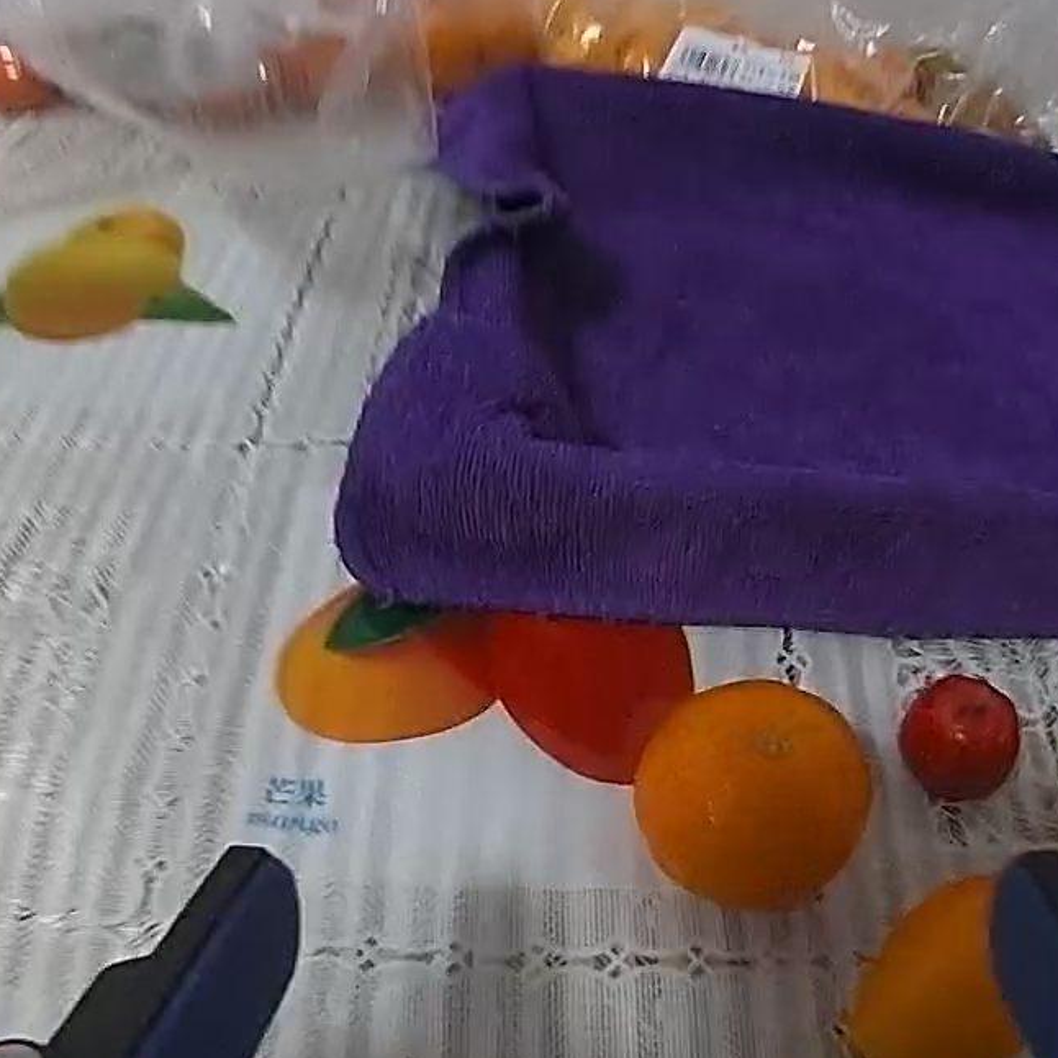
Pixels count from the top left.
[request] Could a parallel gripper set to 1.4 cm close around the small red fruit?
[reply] No.
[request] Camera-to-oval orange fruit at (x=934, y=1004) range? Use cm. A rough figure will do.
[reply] 14
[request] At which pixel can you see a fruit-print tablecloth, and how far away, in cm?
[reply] (x=9, y=636), 18 cm
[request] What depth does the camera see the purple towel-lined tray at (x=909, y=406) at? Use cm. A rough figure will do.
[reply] 27
